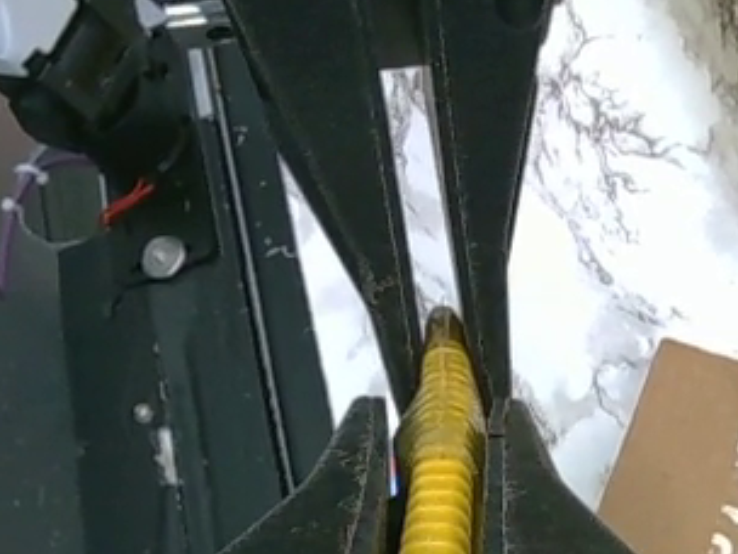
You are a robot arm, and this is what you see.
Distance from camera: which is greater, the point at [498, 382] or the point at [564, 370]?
the point at [564, 370]

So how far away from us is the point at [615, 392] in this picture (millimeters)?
495 millimetres

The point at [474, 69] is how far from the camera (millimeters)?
142 millimetres

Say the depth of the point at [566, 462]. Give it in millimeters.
490 millimetres

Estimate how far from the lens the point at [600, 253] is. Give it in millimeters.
528 millimetres

